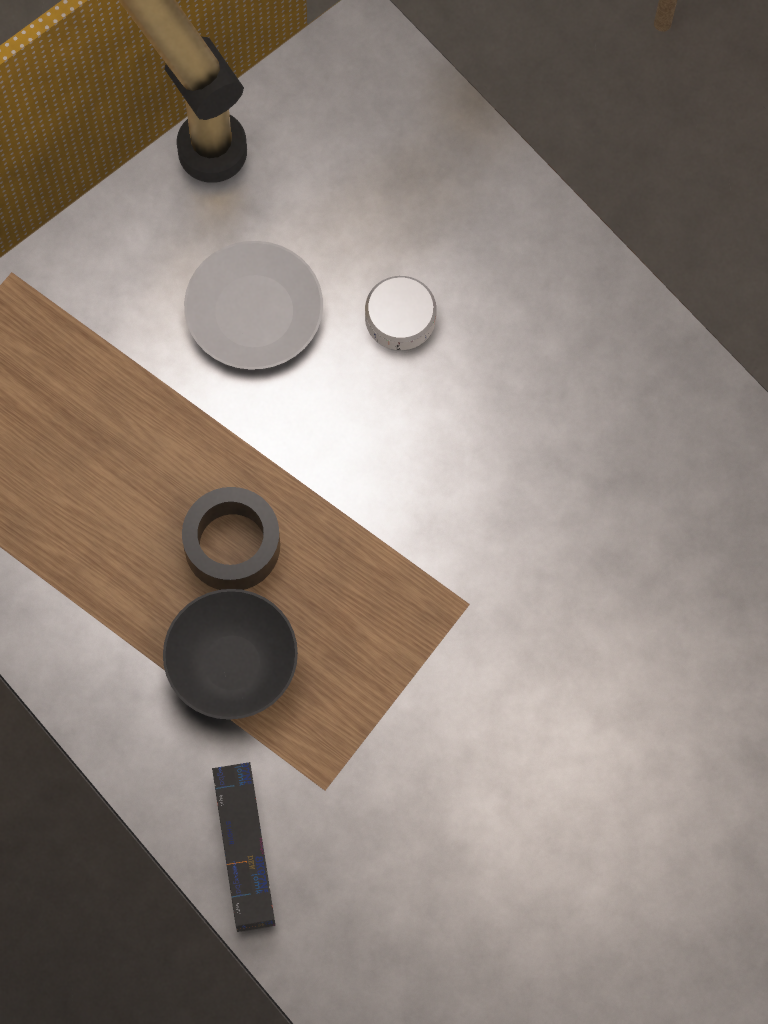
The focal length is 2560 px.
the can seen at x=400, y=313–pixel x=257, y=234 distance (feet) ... 0.7
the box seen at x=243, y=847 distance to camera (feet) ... 9.3
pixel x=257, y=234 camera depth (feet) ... 10.1
